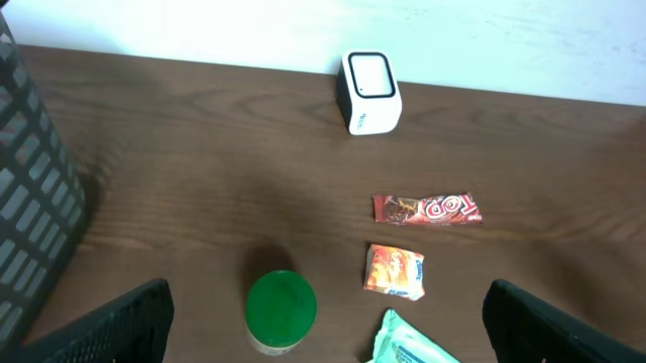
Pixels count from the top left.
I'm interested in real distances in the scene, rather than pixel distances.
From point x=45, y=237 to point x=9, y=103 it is 13.2 centimetres.
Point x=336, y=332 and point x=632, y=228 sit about 55.2 centimetres from each other.
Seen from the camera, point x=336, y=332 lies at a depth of 37.2 centimetres.
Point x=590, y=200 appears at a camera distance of 57.5 centimetres.
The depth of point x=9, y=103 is 22.1 centimetres.
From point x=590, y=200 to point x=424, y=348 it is 44.8 centimetres.
